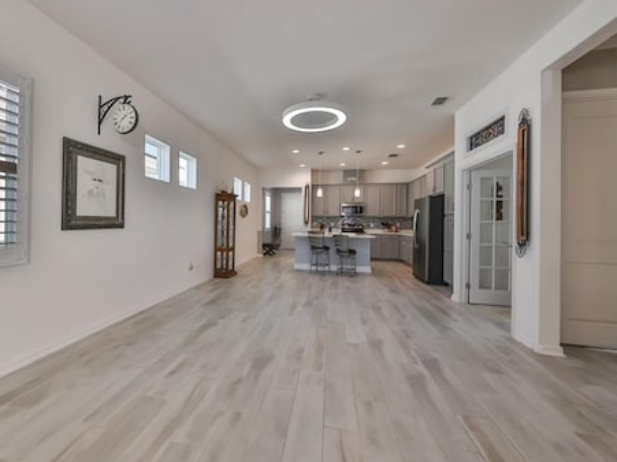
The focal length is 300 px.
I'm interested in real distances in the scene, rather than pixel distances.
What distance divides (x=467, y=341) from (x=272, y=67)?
11.5 ft

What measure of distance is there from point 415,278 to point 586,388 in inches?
178

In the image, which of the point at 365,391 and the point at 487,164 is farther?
the point at 487,164

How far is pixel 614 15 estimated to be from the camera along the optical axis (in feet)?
7.78

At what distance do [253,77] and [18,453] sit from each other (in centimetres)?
367

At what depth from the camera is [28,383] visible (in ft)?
6.35

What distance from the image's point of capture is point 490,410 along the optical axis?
2156 mm

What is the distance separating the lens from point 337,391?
2218mm

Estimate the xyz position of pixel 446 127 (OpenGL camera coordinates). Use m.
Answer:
(2.42, 1.90, -5.87)

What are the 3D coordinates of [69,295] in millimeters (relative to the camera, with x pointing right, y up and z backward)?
(-2257, -606, -2565)

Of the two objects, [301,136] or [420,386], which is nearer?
[420,386]

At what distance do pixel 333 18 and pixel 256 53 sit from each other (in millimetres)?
847

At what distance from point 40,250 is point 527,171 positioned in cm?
457

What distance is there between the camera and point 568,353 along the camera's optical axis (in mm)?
3257

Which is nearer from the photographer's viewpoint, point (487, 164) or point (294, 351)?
point (294, 351)

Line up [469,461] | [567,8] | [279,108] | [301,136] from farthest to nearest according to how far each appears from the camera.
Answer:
[301,136] → [279,108] → [567,8] → [469,461]

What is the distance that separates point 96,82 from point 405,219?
9.04 meters

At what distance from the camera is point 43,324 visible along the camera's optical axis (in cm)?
231

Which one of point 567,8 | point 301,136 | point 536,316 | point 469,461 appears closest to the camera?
point 469,461

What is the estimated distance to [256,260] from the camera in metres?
8.74

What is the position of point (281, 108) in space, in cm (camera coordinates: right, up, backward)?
(-46, 186, -449)

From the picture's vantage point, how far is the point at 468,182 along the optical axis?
15.9 feet

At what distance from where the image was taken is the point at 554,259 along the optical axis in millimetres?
3182
